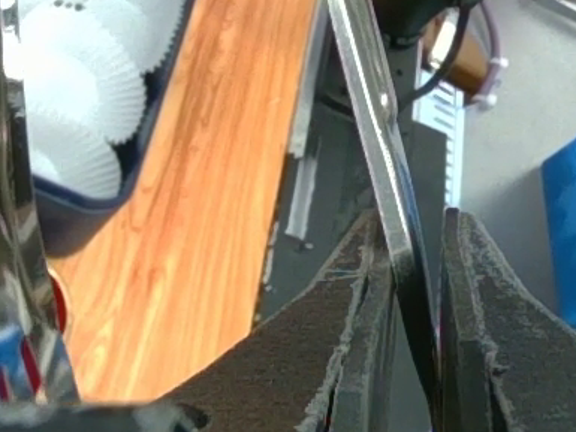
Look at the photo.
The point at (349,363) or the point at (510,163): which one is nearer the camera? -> The point at (349,363)
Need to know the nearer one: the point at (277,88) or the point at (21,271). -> The point at (21,271)
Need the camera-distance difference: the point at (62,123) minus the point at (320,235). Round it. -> -4 inches
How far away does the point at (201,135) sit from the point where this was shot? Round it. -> 22 inches
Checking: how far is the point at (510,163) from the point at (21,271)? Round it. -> 23 inches
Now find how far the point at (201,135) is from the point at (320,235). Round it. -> 4 inches
